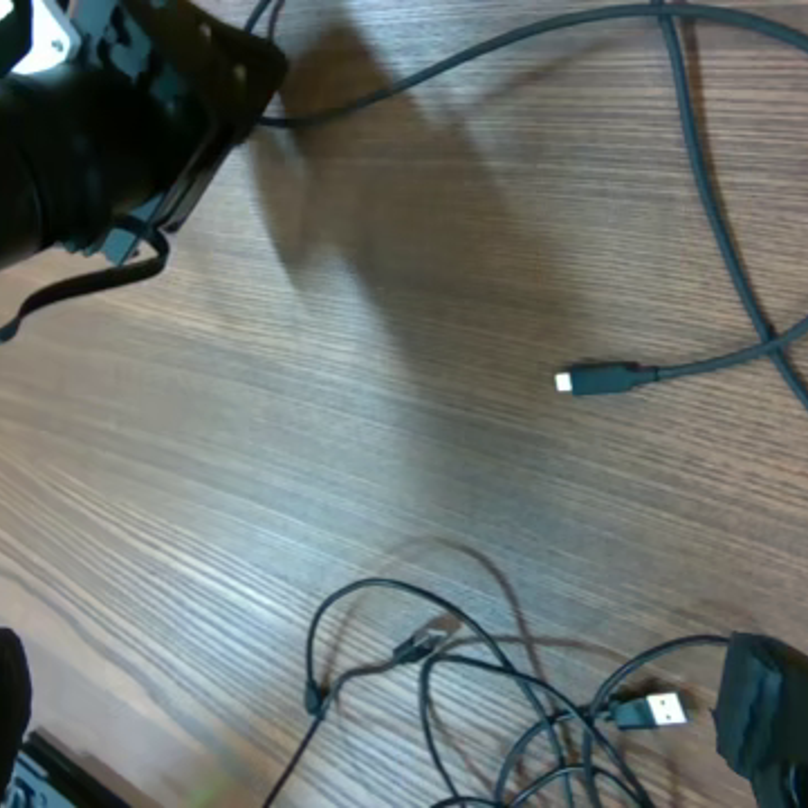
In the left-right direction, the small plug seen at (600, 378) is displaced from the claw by 8 centimetres to the right.
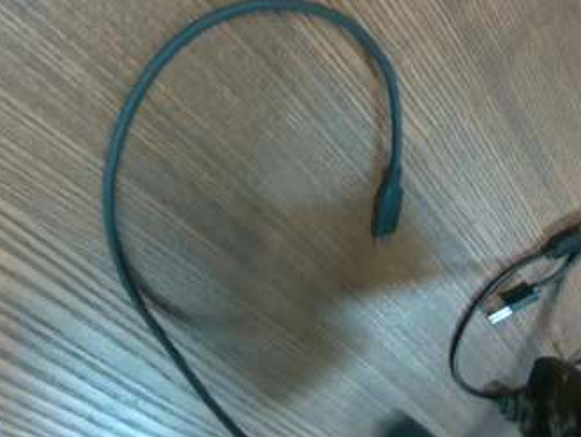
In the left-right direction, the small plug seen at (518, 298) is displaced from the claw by 15 centimetres to the right.
